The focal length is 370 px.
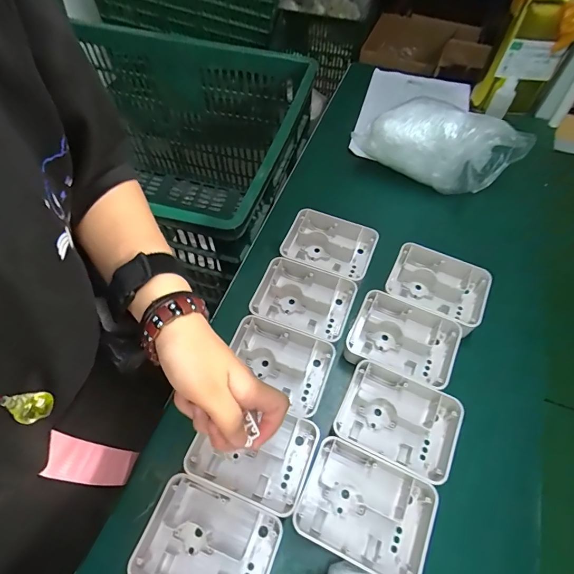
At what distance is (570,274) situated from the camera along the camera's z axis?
0.984 metres

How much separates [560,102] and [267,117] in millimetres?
563

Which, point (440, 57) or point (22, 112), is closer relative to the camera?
point (22, 112)

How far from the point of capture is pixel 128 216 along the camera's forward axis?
11.63 inches

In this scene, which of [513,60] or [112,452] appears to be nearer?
[112,452]

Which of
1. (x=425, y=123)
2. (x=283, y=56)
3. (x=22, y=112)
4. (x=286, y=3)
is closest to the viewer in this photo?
(x=22, y=112)

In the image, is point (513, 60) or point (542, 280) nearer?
point (513, 60)

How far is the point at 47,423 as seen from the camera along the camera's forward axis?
0.236m

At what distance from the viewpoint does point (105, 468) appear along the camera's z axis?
1.119ft

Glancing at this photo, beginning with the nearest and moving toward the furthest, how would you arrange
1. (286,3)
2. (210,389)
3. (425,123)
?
(210,389), (425,123), (286,3)

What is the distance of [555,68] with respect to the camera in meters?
0.598

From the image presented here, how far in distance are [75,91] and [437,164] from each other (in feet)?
1.627

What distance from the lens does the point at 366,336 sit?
1.606 feet

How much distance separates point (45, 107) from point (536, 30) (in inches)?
27.00

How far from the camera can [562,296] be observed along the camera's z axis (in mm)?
1029

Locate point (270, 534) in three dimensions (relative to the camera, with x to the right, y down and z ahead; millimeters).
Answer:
(-18, 263, 394)

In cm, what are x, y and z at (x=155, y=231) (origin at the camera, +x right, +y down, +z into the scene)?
(-10.9, -4.6, 30.6)

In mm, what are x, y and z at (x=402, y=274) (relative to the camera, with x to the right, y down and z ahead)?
(164, -18, 526)

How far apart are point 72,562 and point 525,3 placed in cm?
85.8

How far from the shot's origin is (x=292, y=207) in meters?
0.952

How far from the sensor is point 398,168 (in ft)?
2.036

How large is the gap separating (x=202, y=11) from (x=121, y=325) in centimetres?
145.3

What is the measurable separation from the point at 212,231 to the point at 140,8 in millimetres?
1320
